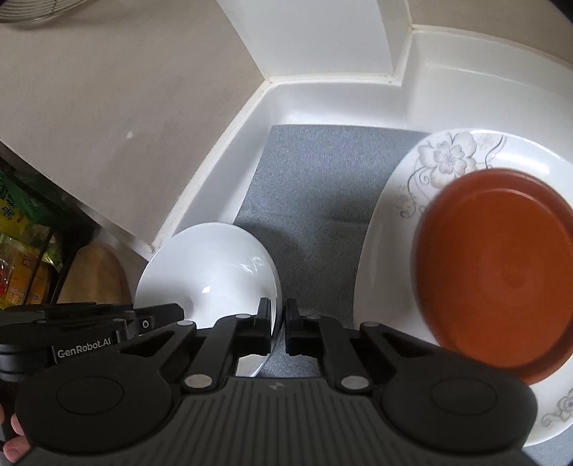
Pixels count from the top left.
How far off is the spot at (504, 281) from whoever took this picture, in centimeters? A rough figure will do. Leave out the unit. 13
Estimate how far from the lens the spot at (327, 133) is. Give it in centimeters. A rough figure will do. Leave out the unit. 25
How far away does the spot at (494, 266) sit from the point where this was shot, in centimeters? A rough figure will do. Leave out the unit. 14
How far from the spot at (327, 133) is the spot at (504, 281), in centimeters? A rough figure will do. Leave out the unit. 21
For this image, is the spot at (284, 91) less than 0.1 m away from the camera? No
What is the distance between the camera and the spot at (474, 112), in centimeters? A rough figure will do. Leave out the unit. 20
